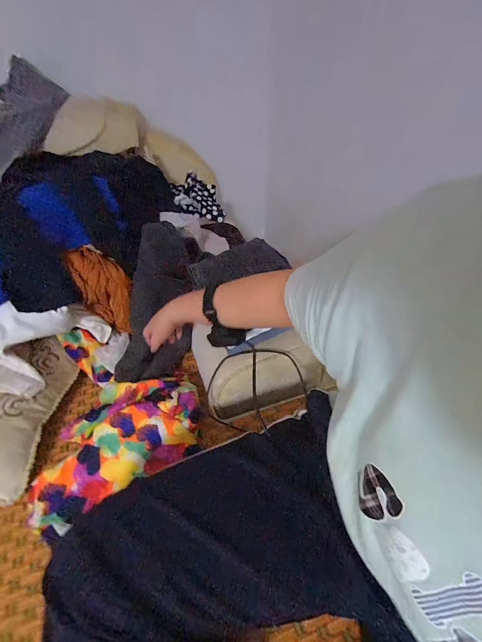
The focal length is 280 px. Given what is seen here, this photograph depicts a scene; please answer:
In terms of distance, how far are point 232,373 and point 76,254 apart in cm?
49.3

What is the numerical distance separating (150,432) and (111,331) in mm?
329

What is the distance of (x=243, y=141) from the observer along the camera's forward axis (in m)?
1.385

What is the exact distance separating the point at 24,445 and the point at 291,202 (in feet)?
5.542

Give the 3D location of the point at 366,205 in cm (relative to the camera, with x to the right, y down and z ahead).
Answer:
(68.9, -62.9, 153.5)

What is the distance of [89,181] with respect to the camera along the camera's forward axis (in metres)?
0.855

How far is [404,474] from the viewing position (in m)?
0.177

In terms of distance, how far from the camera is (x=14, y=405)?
0.568 metres

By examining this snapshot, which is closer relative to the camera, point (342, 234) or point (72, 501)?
point (72, 501)

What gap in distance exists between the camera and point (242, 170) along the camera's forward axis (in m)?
1.570

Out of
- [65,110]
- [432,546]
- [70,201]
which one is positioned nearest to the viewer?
[432,546]

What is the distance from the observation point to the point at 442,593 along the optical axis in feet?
0.542

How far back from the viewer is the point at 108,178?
0.912m

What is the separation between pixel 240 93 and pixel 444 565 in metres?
1.437

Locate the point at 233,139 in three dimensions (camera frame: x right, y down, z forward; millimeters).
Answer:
(-35, -892, 1383)

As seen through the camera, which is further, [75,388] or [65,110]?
[65,110]

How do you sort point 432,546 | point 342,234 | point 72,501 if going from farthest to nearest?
point 342,234
point 72,501
point 432,546

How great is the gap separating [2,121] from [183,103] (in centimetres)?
70.9

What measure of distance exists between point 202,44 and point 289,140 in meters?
0.507

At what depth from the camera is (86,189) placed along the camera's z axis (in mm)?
838

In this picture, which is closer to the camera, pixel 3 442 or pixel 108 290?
pixel 3 442

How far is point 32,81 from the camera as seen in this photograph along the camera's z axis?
3.384ft

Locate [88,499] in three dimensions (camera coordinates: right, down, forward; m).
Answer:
(-0.291, 0.341, 0.511)
